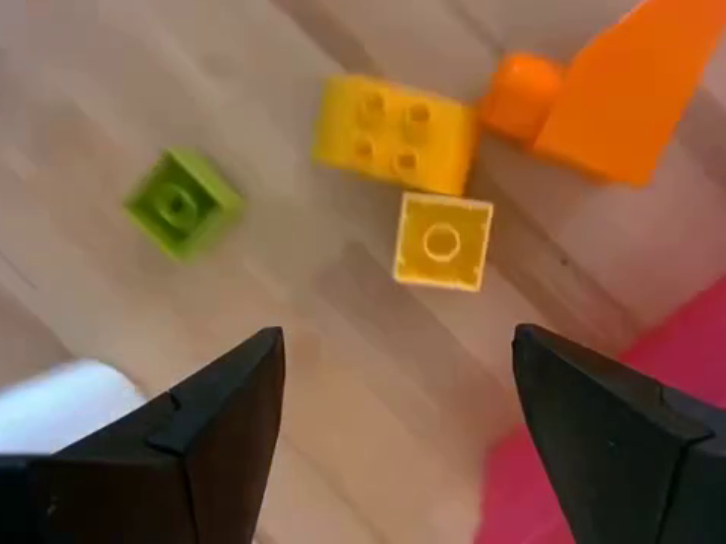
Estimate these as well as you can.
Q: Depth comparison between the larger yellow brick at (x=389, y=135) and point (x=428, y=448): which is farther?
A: Point (x=428, y=448) is farther.
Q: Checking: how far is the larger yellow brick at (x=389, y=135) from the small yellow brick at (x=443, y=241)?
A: Roughly 0.042 meters.
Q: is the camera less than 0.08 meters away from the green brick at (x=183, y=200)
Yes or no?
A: no
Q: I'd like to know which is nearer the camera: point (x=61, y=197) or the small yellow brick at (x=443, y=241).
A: It looks like the small yellow brick at (x=443, y=241) is nearer.
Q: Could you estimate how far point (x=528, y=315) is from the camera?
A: About 0.201 meters from the camera.
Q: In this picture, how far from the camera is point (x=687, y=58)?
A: The camera is 0.150 meters from point (x=687, y=58).
